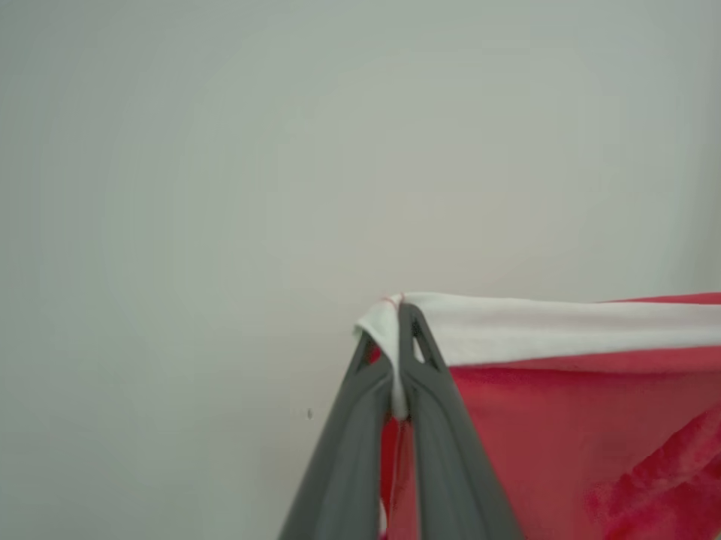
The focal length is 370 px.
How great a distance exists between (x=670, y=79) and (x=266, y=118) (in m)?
0.369

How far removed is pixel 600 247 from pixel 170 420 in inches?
14.02

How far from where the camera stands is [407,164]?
24.4 centimetres

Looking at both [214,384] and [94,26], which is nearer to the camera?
[94,26]

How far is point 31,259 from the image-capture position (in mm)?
199

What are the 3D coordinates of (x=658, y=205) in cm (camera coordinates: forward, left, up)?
(33.8, -29.2, 6.4)

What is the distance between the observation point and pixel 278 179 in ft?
0.736

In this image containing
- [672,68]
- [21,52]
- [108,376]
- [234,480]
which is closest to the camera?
[21,52]

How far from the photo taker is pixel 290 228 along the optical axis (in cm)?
23.3

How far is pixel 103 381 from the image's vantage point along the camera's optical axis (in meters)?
0.223

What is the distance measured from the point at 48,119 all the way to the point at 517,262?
30.7 centimetres

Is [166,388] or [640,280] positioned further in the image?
[640,280]

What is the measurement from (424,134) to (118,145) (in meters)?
0.178

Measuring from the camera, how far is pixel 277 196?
22.7 centimetres

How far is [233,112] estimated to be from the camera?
20.9 centimetres

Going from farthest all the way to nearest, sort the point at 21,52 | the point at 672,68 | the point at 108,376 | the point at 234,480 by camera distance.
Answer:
the point at 672,68 → the point at 234,480 → the point at 108,376 → the point at 21,52

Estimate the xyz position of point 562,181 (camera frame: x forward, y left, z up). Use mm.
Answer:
(282, -160, 71)

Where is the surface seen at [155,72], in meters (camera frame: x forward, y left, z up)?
(0.194, 0.107, 0.104)

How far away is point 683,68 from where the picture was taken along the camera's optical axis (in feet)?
1.048

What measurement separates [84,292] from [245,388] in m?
0.108

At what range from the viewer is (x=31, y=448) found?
0.220 metres

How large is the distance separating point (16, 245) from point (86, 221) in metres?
0.036

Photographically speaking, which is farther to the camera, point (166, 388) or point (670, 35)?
point (670, 35)
